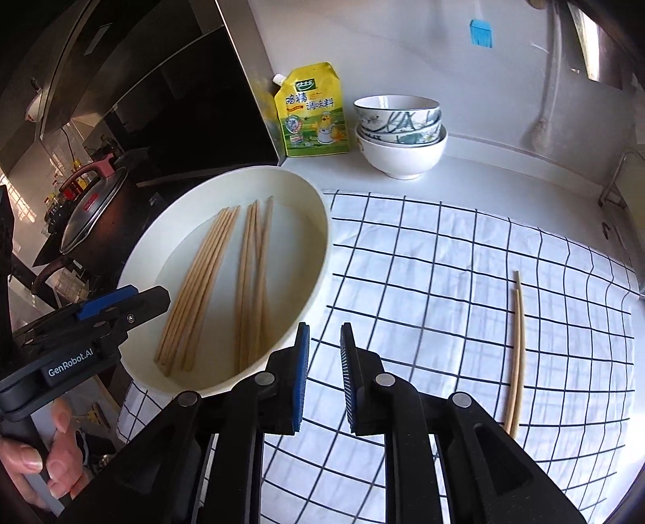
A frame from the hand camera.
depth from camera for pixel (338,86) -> 32.8 cm
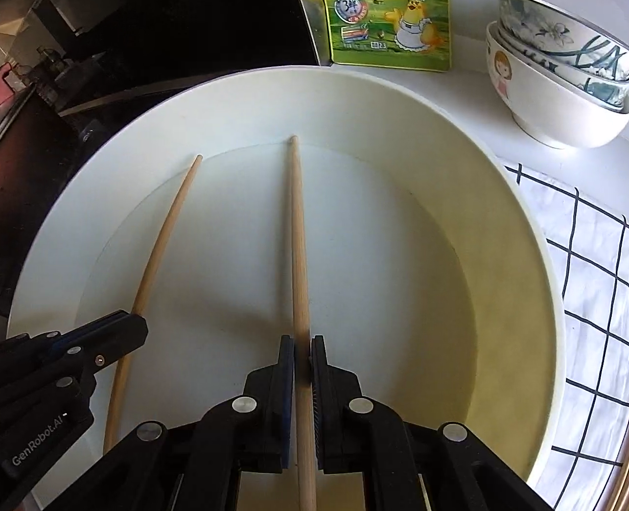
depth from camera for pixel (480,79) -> 23.8 cm
